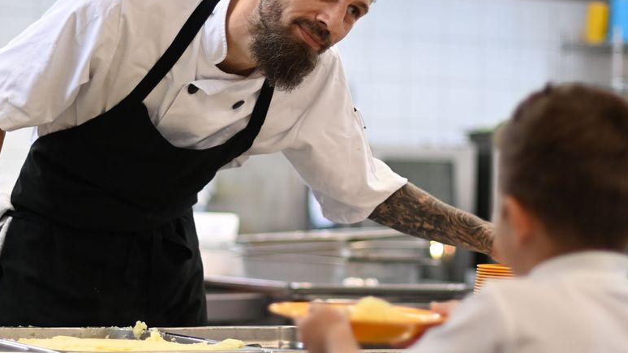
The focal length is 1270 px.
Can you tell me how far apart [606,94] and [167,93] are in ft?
3.50

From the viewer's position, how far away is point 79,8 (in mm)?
1940

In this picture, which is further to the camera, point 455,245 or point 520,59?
point 520,59

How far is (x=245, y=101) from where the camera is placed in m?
2.10

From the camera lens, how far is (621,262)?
1.08 m

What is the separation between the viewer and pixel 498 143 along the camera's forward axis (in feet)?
3.66

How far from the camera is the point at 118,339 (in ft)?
5.61

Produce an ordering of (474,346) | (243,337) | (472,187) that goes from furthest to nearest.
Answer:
(472,187) → (243,337) → (474,346)

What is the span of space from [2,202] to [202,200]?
7.39 ft

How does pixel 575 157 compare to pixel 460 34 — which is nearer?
pixel 575 157

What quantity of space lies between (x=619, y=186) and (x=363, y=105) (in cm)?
401

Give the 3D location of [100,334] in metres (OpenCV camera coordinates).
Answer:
(-0.29, 0.21, 1.72)

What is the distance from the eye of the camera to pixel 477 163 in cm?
473

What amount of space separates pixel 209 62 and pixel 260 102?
0.36 feet

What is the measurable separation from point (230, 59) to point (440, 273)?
2188mm

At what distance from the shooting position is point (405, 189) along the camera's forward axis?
7.13 ft

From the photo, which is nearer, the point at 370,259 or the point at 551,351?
the point at 551,351

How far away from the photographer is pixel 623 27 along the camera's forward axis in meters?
5.01

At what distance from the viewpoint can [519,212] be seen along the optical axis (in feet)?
3.55

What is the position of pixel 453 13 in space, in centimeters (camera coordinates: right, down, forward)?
(57, -67, 521)

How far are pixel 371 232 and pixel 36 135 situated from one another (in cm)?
166

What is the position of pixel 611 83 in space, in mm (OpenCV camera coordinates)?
(1268, -395, 5346)

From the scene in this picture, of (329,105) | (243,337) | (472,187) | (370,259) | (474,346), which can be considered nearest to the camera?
(474,346)
